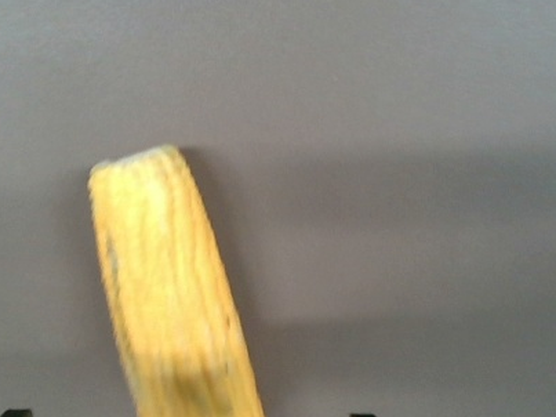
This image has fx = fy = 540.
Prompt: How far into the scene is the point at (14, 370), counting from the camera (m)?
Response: Depth: 0.235 m.

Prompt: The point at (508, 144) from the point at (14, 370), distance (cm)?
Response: That's roughly 24.0 cm.

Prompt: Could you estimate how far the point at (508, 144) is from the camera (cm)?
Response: I'd say 22.9 cm.

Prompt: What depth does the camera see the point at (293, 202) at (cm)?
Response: Around 22.8 cm.

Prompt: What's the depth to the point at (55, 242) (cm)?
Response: 22.4 cm.

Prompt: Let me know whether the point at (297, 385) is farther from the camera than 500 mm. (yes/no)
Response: no

